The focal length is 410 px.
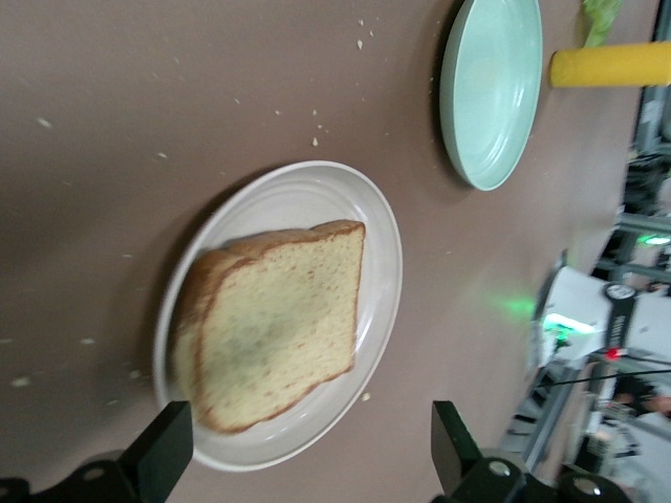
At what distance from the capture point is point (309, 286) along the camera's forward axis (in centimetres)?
26.6

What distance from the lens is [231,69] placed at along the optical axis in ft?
0.709

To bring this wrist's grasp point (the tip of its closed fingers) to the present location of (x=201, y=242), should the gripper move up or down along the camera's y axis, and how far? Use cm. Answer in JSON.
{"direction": "up", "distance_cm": 6.9}

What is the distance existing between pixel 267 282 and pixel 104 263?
0.086 meters

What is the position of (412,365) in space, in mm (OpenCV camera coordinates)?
(81, 121, 449)

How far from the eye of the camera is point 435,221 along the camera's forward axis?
0.417m

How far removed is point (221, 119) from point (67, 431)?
0.567 feet

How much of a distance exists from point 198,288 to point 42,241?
69 mm

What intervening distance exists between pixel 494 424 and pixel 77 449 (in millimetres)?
745

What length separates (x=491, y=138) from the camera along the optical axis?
0.455 m

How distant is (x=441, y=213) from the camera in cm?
42.3

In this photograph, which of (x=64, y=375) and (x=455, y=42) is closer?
(x=64, y=375)

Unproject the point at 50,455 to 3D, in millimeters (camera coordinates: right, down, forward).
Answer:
(-136, 94, 190)

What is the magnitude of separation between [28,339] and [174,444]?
3.62 inches

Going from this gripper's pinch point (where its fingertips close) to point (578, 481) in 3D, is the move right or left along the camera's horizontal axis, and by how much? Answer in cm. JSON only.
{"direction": "right", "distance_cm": 6.8}

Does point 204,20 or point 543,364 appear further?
point 543,364

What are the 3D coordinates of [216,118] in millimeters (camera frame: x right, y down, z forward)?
(-65, -73, 216)

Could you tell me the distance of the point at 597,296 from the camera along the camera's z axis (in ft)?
2.581

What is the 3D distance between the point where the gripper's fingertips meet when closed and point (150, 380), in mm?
109

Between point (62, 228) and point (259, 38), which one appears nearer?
point (62, 228)

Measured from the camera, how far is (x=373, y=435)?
0.417m

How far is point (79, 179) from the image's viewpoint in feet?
0.573

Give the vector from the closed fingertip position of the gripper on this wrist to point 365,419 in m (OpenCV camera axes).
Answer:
(0.036, 0.098, 0.233)

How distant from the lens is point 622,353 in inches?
30.64

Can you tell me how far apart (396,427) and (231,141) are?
0.363 metres

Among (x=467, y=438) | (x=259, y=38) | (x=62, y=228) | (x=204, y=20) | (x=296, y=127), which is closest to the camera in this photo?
(x=467, y=438)

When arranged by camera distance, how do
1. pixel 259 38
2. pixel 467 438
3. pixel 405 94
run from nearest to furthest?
1. pixel 467 438
2. pixel 259 38
3. pixel 405 94
